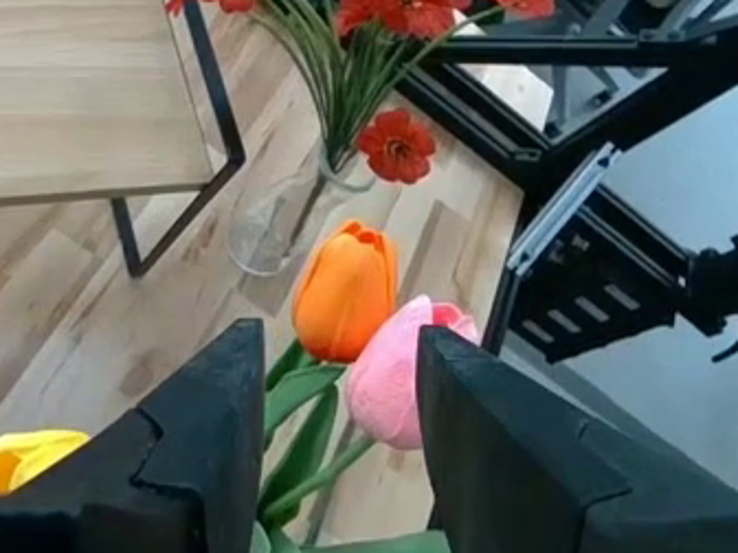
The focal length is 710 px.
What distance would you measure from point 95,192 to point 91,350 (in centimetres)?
15.5

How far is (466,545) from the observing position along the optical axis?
97 mm

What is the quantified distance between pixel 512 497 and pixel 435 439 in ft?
0.078

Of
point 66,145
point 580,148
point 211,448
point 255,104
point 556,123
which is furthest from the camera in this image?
point 556,123

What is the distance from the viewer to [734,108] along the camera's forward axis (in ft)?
10.228

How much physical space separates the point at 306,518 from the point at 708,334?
564 millimetres

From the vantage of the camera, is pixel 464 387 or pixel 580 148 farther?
pixel 580 148

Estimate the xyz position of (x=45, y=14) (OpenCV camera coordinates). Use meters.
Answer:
(-0.182, -0.147, 0.373)

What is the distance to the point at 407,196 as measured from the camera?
27.19 inches

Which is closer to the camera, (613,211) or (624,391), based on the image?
(613,211)

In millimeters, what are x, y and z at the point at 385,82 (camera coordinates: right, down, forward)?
(9, -110, 399)

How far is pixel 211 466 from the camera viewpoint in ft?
0.223

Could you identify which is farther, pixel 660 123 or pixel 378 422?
pixel 660 123

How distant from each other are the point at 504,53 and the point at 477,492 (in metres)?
0.637

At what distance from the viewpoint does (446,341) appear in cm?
10.4

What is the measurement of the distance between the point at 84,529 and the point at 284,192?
1.874ft

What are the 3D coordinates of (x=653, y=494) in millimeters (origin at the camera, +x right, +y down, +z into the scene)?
(24, 18, 64)

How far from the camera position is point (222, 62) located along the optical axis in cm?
62.3

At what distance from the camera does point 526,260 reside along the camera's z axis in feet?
2.395

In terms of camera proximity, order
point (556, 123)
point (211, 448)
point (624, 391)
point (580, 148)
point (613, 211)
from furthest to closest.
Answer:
point (624, 391)
point (556, 123)
point (613, 211)
point (580, 148)
point (211, 448)

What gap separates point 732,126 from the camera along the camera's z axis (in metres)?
3.044

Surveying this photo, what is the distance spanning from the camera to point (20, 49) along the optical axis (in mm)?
357

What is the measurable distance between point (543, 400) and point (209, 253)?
1.601ft
